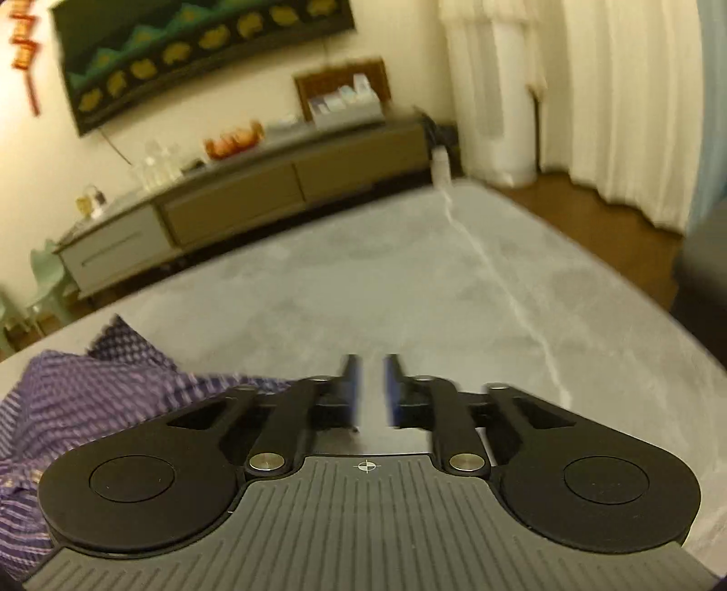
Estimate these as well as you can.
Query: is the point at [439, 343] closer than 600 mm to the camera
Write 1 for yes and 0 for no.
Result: 1
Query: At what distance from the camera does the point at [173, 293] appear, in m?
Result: Approximately 0.413 m
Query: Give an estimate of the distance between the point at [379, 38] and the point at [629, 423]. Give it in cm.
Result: Approximately 163.7 cm
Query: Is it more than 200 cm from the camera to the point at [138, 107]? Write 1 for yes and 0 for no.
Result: 0
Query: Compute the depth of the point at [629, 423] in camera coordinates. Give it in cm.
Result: Approximately 16.5 cm
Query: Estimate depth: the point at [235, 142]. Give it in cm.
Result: Approximately 117.6 cm
